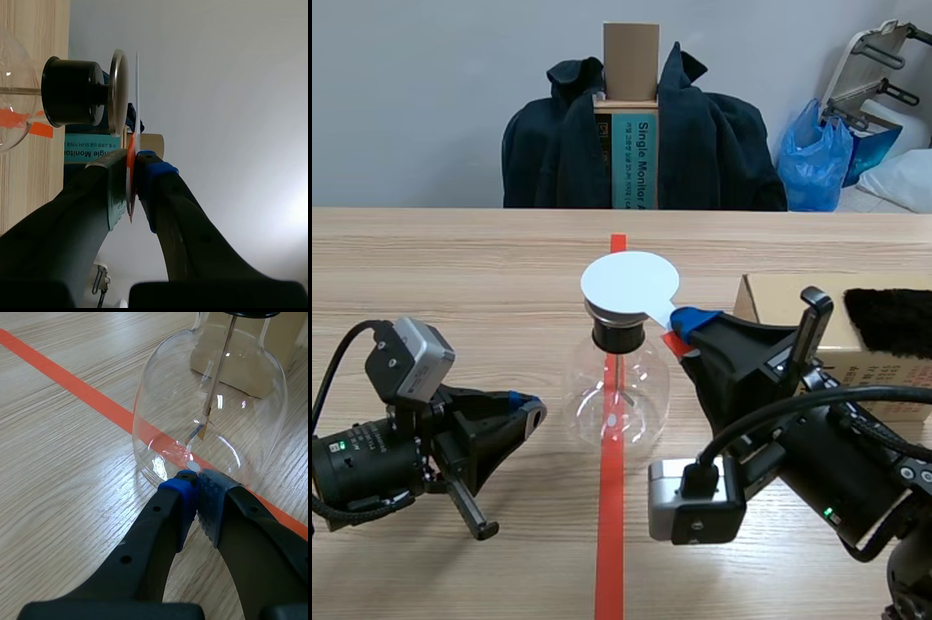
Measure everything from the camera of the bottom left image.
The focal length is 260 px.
(1) The point at (x=217, y=357) or the point at (x=7, y=457), which one's closer?
Solution: the point at (x=217, y=357)
(2) In terms of distance from the camera, by what margin does the point at (x=33, y=449) exceed the point at (x=193, y=330) (centimetres)? No need to be exact. Write numbers in words.
Solution: eight centimetres
(3) Can you tell how far the point at (x=196, y=596) is from the camera (centimetres)? No need to be exact. Write numbers in words.
Solution: fourteen centimetres
(4) what depth is the point at (x=5, y=345) at
Use centimetres. No need to be exact. Write numbers in words.
Solution: thirty centimetres
(5) Along the viewing direction, how far away is the point at (x=34, y=596) (centimetres)? No need to be exact. Write numbers in words.
Solution: fourteen centimetres
(6) I need the actual distance from the point at (x=7, y=457) to the point at (x=33, y=449), not the on-screen one. Use centimetres. No need to be exact. Write numbers in words.
Solution: two centimetres
